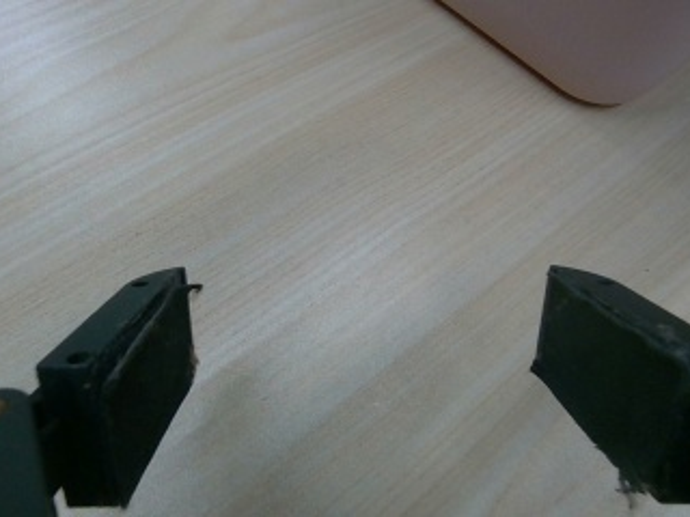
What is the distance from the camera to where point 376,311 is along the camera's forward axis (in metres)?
0.133

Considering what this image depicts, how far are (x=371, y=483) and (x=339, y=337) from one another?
1.47 inches

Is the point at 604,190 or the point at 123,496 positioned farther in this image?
the point at 604,190

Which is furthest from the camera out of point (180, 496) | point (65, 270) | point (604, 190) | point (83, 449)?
point (604, 190)

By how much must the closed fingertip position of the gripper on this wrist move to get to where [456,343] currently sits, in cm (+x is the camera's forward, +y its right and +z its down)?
(1.6, 2.5, 1.6)

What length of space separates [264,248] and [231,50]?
0.288ft

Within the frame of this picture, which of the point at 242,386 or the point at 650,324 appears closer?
the point at 650,324

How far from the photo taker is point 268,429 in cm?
11.6

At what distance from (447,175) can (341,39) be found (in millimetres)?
74

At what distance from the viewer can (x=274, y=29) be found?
184 mm

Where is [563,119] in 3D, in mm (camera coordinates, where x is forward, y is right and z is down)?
(172, 79, -50)

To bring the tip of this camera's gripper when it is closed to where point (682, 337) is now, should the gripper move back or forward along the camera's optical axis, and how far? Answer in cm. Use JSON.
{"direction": "back", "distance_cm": 4.7}

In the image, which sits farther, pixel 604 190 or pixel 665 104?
pixel 665 104

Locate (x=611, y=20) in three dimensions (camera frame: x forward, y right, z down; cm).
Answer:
(15.0, 8.4, -7.6)

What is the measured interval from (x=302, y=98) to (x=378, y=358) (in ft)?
0.321

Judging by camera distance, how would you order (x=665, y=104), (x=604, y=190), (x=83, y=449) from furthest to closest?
(x=665, y=104)
(x=604, y=190)
(x=83, y=449)

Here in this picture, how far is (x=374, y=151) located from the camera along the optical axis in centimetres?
15.9

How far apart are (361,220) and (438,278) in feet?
0.097

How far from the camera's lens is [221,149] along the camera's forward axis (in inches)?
6.11

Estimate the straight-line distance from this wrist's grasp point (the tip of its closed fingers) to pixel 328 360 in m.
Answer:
0.025

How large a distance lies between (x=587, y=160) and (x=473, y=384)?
0.092 meters

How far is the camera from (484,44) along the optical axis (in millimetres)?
188

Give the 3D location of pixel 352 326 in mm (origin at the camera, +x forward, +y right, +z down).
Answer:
(130, 2, 19)

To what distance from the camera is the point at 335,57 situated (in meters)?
0.179

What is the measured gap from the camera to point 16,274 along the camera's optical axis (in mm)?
130

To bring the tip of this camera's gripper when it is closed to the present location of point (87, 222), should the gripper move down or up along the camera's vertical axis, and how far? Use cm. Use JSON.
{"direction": "up", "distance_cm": 1.8}

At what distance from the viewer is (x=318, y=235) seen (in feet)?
0.468
